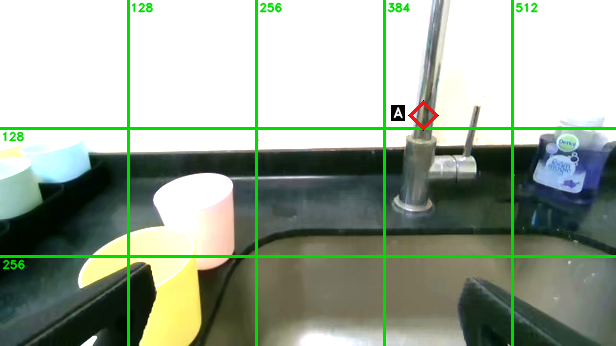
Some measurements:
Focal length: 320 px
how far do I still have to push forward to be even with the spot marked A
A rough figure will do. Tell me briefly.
Approximately 29 centimetres.
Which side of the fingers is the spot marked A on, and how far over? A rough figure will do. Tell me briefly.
Roughly 13 centimetres to the right.
